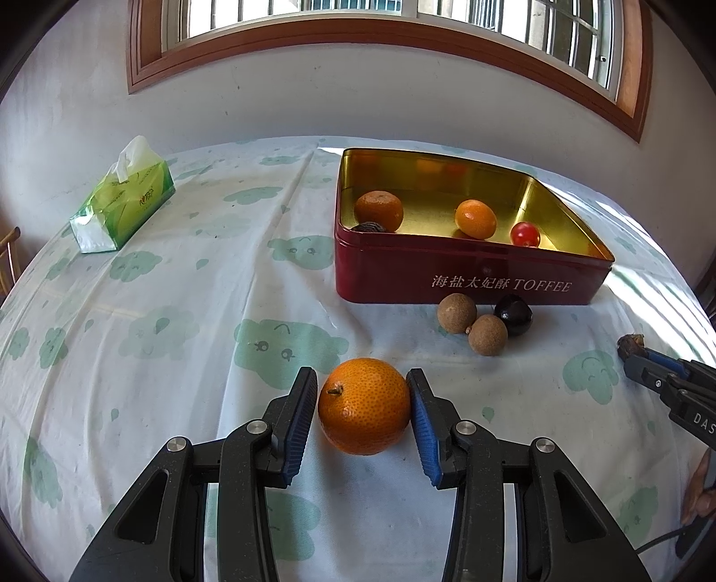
distance from camera to the cloud-print tablecloth seen at (179, 277)? Answer in a sentence.
The range from the camera to the cloud-print tablecloth seen at (179, 277) is 18.5 centimeters.
Estimate the camera's range to the red toffee tin seen at (470, 273). Answer in a sentence.
The depth of the red toffee tin seen at (470, 273) is 15.8 centimeters.
need width of the mandarin seen at (364, 405)
Answer in a sentence.
In reality, the mandarin seen at (364, 405) is 3.7 centimeters wide.
I'd like the distance from the camera to the mandarin seen at (364, 405). Answer in a sentence.
The distance between the camera and the mandarin seen at (364, 405) comes out to 9.4 centimeters.
